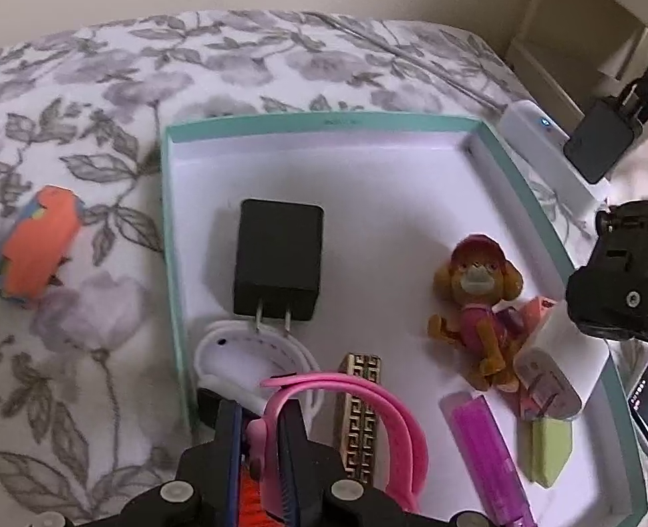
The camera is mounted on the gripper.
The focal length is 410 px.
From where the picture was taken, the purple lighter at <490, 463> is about 17.2 cm away.
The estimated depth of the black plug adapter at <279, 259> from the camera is 18.3 cm.
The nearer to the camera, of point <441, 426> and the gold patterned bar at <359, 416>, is the gold patterned bar at <359, 416>.
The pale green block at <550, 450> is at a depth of 17.5 cm.
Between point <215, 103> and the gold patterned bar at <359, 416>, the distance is 24.3 cm.
